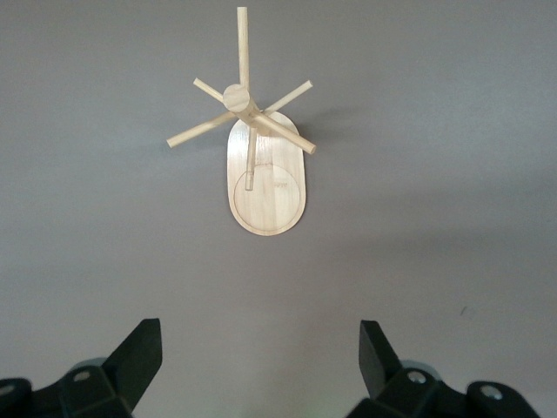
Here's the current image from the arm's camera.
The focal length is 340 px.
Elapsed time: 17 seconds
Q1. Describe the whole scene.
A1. A light wooden stand with an oval base and several pegs sticking out from a central post sits on a plain grey surface. Two black gripper fingers reach in from the bottom corners of the view. Nothing is hanging on the pegs.

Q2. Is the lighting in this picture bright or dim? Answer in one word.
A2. Dim

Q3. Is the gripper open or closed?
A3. The gripper is open.

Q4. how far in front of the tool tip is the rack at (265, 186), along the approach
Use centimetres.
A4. Roughly 44.1 cm

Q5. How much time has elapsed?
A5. 17 seconds

